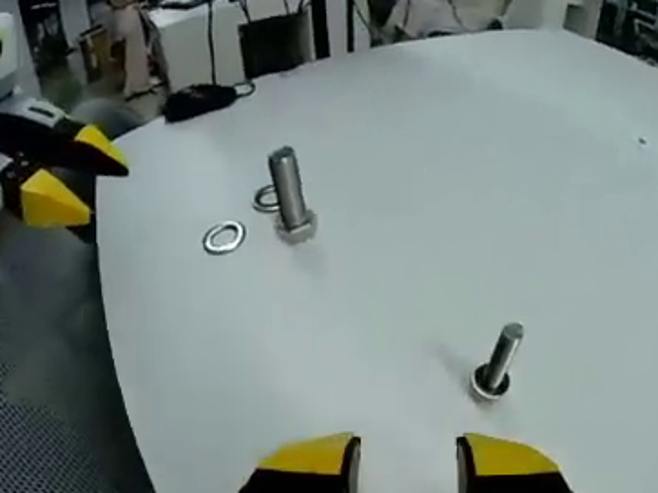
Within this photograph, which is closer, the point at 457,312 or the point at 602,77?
the point at 457,312

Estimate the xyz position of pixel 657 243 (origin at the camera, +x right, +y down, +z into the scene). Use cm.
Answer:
(26.9, -0.7, 23.2)

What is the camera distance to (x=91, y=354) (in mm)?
237

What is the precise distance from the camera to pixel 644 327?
184 mm

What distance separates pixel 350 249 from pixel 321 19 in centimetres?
75.4

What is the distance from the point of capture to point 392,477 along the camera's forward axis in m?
0.16

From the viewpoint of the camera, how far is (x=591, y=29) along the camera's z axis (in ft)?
8.96

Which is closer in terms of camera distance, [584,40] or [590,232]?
[590,232]

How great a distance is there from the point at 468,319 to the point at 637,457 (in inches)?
5.22

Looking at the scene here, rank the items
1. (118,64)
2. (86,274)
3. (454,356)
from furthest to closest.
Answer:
(118,64)
(86,274)
(454,356)

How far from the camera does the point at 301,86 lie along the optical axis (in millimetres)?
528

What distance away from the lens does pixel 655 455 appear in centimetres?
12.5

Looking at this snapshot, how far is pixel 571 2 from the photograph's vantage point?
2.63 meters

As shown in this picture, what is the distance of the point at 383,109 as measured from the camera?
0.44 metres

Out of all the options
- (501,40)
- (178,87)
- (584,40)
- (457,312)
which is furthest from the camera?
(178,87)

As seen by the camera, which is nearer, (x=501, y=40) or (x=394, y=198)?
(x=394, y=198)

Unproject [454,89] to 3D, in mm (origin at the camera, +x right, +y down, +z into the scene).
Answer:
(163, -217, 472)

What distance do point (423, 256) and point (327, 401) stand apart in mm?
120

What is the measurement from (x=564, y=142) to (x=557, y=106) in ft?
0.37

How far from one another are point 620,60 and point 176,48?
83.37 inches

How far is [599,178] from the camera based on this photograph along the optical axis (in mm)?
302

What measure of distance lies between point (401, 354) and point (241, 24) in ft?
7.31

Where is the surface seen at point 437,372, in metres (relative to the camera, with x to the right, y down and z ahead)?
(0.058, 0.068, 0.193)
